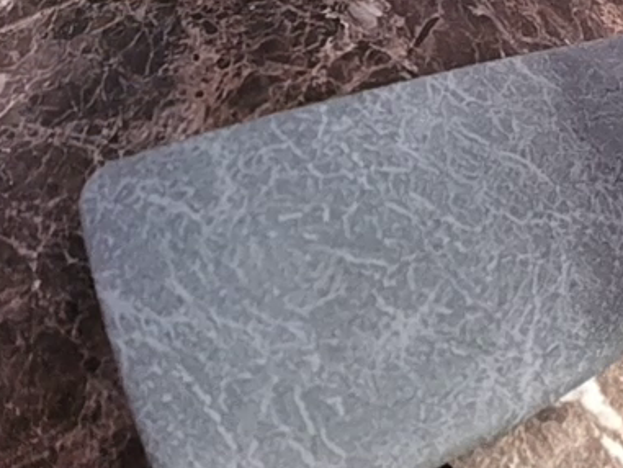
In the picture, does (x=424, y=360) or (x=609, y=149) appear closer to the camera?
(x=424, y=360)

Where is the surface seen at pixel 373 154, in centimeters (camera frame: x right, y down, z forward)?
(1.1, -1.4, 9.6)

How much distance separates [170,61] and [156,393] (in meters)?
0.096

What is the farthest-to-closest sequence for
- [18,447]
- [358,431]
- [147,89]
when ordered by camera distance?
[147,89]
[18,447]
[358,431]

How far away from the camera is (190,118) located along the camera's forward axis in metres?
0.134

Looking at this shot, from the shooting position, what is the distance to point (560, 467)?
11.2 centimetres

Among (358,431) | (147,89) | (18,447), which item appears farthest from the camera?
(147,89)

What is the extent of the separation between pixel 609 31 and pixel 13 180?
0.199 metres

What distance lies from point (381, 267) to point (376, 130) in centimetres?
2.6

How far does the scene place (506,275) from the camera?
0.297ft

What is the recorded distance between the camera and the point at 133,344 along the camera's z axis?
0.077m

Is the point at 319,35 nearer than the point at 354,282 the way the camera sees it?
No

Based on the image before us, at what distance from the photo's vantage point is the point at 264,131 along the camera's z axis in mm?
95

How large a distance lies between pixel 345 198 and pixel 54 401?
0.071m

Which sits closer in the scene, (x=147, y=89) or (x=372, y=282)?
(x=372, y=282)

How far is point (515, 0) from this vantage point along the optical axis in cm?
17.4

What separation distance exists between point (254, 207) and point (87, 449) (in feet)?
0.196

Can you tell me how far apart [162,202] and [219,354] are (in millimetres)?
26

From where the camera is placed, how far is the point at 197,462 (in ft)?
0.235

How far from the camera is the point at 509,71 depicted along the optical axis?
111mm

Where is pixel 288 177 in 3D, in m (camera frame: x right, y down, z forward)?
(-0.004, -0.009, 0.092)

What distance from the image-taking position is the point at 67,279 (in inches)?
4.45

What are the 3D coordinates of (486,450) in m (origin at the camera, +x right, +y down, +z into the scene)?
(0.038, 0.047, 0.112)
